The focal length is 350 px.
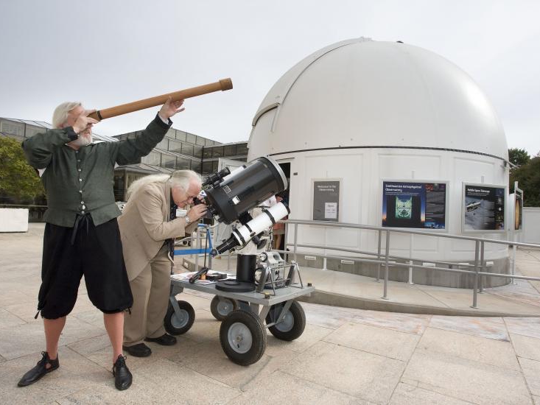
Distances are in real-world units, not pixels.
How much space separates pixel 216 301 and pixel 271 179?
1.78 meters

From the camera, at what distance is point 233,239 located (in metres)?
2.83

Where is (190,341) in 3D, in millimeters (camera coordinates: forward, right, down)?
(3262, -748, 1306)

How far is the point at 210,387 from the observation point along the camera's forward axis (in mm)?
2367

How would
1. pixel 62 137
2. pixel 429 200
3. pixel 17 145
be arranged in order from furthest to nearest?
pixel 17 145 → pixel 429 200 → pixel 62 137

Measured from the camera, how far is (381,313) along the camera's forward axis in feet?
15.4

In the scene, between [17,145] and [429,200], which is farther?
[17,145]

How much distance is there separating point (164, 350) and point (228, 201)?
4.78 ft

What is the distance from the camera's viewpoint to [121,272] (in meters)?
2.39

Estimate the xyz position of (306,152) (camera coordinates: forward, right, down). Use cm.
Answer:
(827, 86, -120)

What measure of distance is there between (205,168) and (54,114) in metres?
29.3

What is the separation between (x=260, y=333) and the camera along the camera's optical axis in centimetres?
261

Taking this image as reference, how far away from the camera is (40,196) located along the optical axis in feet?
71.0

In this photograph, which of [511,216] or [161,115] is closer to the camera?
[161,115]

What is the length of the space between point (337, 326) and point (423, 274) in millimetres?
4365

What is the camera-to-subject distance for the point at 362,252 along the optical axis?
5887mm

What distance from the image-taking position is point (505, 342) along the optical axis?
357 cm

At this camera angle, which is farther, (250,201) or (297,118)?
(297,118)

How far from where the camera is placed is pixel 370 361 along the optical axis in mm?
2947

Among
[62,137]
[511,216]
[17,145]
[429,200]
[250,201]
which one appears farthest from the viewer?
[17,145]

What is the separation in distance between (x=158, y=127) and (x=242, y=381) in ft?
6.08

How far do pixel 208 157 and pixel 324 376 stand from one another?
3038 cm

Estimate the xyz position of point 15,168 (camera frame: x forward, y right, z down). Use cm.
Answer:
(1841, -1353, -182)
